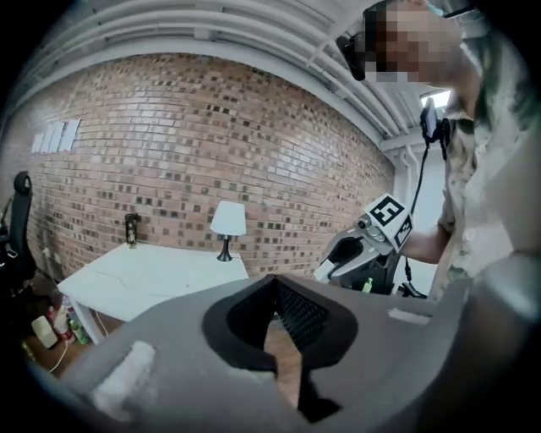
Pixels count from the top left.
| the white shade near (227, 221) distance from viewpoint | 66 cm. |
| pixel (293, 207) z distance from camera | 98 cm. |
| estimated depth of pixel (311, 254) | 111 cm. |
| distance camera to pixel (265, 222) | 91 cm. |
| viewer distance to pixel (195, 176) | 70 cm. |
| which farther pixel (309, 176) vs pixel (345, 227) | Pixel (345, 227). |
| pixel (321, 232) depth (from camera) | 112 cm. |
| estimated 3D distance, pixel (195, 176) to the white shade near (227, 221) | 36 cm. |
